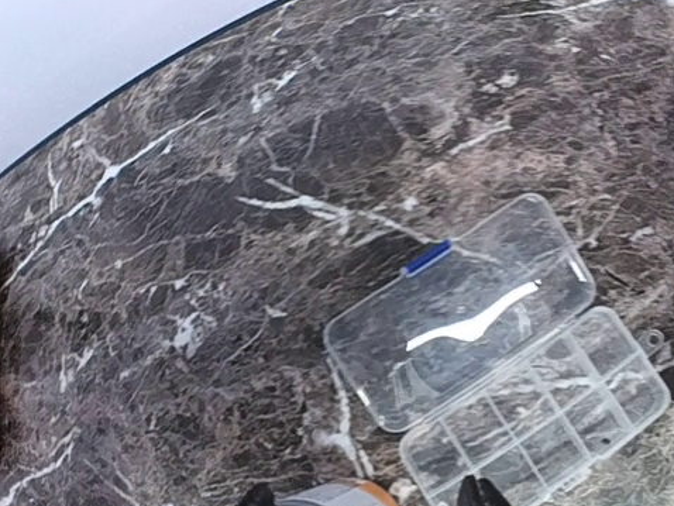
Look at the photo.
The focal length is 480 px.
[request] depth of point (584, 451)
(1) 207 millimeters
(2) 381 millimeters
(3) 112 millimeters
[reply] (1)
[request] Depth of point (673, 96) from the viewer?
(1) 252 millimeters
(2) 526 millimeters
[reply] (1)
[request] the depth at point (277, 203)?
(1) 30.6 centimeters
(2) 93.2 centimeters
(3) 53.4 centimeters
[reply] (1)
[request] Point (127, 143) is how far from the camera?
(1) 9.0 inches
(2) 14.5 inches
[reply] (2)
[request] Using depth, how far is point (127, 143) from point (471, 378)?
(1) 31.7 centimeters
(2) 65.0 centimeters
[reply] (1)
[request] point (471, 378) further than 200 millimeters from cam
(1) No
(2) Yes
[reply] (2)
